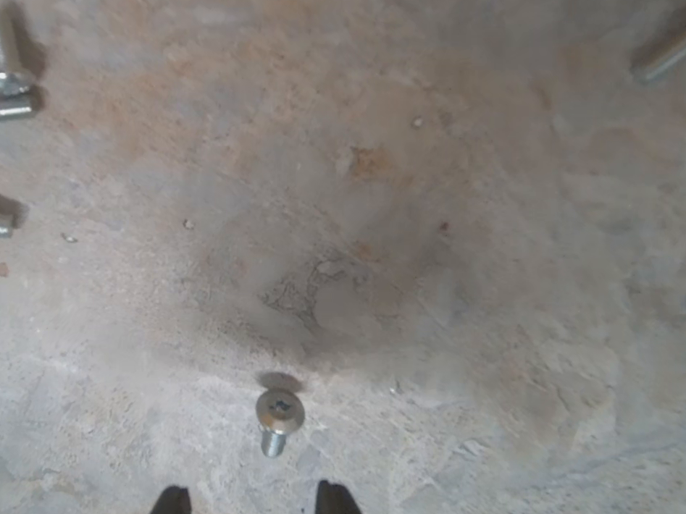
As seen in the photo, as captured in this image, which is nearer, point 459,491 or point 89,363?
point 89,363

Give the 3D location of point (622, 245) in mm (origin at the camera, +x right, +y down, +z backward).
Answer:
(59, -3, -120)

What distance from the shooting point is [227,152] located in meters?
0.101

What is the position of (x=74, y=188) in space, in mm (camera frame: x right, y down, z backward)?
(-61, -14, -100)

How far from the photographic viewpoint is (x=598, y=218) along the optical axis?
117 millimetres

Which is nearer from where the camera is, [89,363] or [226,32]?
[226,32]

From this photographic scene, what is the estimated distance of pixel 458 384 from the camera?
0.421 feet

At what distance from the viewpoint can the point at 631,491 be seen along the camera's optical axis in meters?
0.145

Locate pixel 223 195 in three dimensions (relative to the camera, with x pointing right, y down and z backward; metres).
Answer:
(-0.027, -0.013, -0.105)

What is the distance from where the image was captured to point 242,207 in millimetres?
106

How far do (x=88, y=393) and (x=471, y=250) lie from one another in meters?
0.100

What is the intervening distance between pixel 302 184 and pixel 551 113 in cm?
5.2

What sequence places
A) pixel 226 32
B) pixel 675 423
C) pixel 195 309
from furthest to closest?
pixel 675 423, pixel 195 309, pixel 226 32

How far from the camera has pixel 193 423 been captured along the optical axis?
0.124 metres

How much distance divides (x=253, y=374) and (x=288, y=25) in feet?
0.249

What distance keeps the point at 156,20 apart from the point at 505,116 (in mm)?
73

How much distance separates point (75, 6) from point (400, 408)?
0.114 m

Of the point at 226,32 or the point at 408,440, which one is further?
the point at 408,440

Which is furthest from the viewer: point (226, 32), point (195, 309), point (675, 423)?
point (675, 423)

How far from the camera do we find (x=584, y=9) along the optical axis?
10.1 centimetres

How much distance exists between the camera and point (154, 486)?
0.130 m

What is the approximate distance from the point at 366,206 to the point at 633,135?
55 mm

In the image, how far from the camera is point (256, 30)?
9.4 cm
